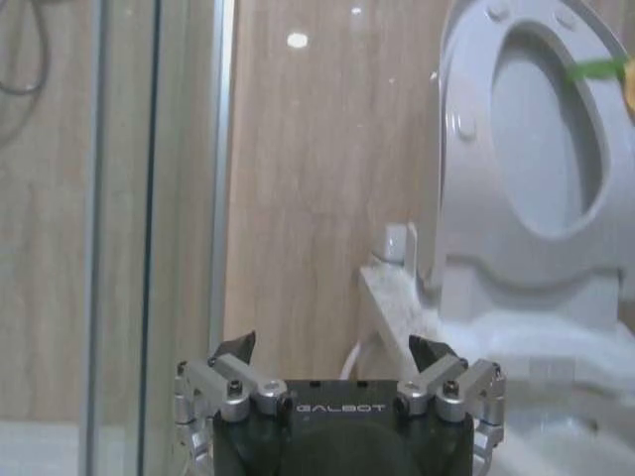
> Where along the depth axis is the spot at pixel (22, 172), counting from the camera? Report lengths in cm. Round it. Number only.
79
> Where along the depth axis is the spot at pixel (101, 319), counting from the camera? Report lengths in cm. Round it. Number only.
40
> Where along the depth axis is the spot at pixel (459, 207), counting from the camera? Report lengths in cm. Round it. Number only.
53
